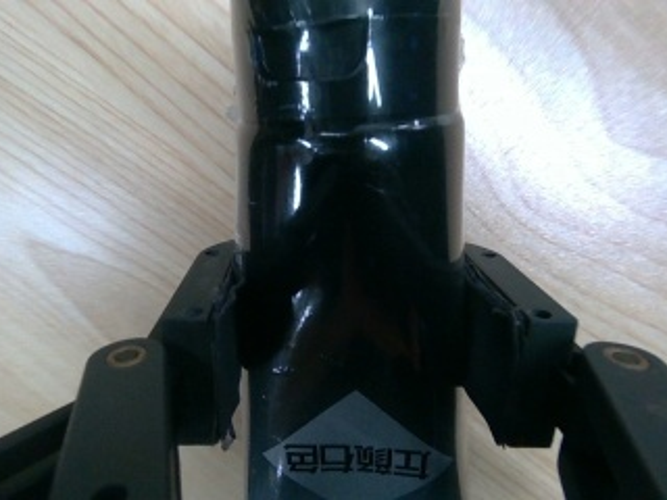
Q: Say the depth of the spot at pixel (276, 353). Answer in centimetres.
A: 8.0
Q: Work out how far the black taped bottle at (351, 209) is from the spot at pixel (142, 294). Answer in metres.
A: 0.084
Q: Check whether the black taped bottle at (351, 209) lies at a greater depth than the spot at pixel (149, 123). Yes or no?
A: no
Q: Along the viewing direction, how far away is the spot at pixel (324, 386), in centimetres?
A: 7.9
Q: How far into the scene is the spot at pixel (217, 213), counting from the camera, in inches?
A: 4.9
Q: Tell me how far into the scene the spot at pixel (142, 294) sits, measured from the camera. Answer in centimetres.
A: 13.0
